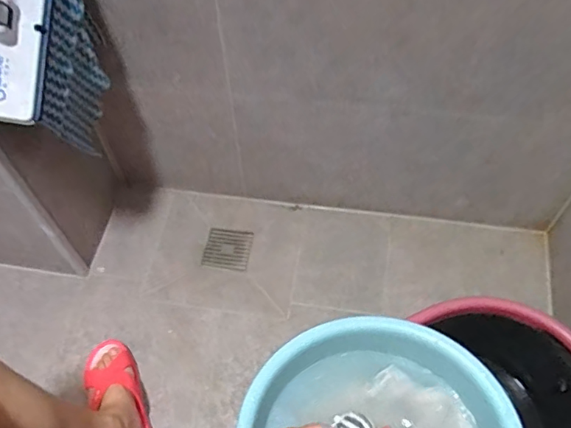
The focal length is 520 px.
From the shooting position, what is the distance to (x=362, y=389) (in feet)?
1.978

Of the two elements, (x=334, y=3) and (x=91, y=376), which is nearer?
(x=334, y=3)

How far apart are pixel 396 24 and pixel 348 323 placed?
0.422 m

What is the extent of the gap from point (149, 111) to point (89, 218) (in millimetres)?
240

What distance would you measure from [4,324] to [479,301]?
86.6cm

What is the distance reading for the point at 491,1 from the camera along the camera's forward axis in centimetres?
71.7

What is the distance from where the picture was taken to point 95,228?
3.389ft

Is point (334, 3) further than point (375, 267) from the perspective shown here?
No

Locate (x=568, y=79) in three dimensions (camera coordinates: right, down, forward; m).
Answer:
(0.386, -0.179, 0.783)

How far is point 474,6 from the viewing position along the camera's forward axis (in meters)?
0.726

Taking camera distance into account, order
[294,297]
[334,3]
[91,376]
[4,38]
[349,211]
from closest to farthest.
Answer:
[4,38] → [334,3] → [91,376] → [294,297] → [349,211]

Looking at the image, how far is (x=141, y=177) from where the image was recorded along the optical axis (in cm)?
113.9

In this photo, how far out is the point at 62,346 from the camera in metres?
0.921

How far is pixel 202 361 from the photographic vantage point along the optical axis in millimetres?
934

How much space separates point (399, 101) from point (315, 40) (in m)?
0.170

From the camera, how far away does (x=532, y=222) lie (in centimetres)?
104.3

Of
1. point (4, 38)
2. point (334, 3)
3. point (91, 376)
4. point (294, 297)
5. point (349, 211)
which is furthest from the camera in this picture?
point (349, 211)

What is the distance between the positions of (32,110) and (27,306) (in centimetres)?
48.5

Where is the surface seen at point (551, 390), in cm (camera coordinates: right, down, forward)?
(36.3, 24.6, 71.8)

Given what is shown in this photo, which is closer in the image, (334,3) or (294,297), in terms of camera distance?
(334,3)

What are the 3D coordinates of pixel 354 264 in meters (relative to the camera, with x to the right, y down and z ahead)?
(0.135, 0.105, 1.043)

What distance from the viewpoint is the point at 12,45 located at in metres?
0.676

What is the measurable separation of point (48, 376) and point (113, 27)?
614 millimetres
